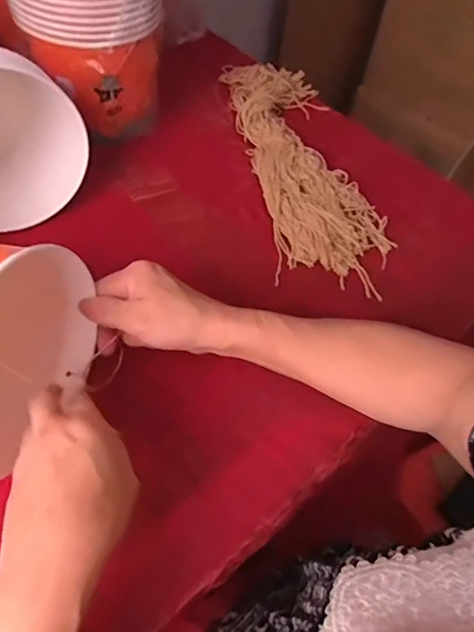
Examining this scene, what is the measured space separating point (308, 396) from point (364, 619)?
0.606ft

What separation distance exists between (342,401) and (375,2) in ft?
4.011

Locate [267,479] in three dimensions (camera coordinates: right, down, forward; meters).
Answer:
(0.024, 0.127, 0.386)

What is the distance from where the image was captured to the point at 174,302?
1.282ft

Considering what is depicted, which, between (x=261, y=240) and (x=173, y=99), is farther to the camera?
(x=173, y=99)

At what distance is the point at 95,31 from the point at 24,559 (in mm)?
494

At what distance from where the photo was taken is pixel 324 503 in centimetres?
75.7

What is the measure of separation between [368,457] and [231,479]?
0.427 metres

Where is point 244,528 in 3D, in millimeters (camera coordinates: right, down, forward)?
(5, 162, 378)

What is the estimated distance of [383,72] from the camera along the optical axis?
1.432 meters

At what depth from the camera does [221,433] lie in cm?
39.6

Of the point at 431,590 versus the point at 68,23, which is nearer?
the point at 431,590

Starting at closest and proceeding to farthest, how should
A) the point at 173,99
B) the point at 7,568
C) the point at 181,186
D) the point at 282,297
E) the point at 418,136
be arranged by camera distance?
the point at 7,568 < the point at 282,297 < the point at 181,186 < the point at 173,99 < the point at 418,136

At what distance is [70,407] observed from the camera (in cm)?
34.7

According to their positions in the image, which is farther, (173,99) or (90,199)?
(173,99)

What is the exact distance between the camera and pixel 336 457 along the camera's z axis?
1.405 ft

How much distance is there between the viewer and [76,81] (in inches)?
22.16

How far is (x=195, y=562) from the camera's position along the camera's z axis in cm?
36.5

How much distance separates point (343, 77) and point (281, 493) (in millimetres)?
1382

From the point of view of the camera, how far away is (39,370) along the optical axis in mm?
423

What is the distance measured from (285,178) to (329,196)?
0.056 m

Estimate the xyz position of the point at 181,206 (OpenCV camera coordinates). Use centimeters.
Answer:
(-6.4, -12.7, 57.5)

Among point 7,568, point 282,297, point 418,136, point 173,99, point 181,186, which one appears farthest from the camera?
point 418,136
